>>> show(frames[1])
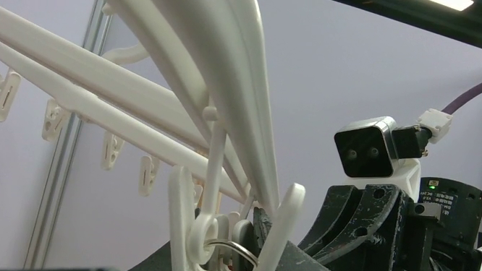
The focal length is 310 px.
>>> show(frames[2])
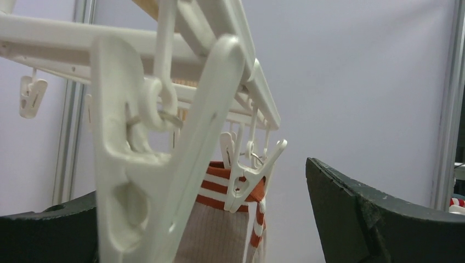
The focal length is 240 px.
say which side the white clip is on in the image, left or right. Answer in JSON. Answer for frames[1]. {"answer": "left"}
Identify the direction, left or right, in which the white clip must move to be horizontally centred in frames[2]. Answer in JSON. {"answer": "right"}
